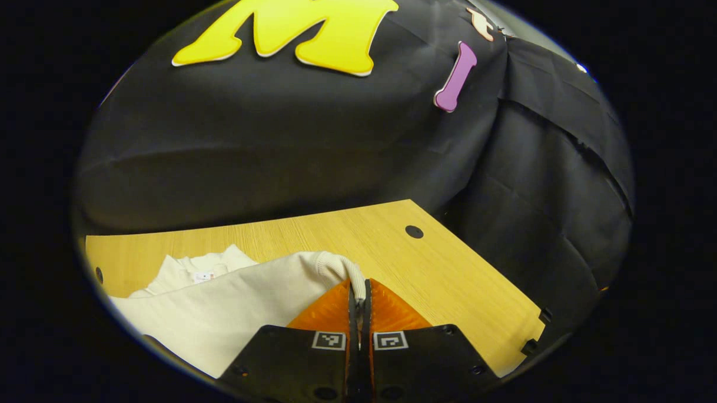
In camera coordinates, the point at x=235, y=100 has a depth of 198mm.
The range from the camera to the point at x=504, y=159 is 594mm.
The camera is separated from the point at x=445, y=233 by 472mm.
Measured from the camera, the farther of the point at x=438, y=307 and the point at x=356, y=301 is the point at x=438, y=307.
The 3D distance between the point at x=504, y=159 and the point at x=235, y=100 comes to 887mm.
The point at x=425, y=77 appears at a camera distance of 334mm.
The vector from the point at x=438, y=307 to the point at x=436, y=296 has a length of 28mm.
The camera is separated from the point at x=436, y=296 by 280mm.
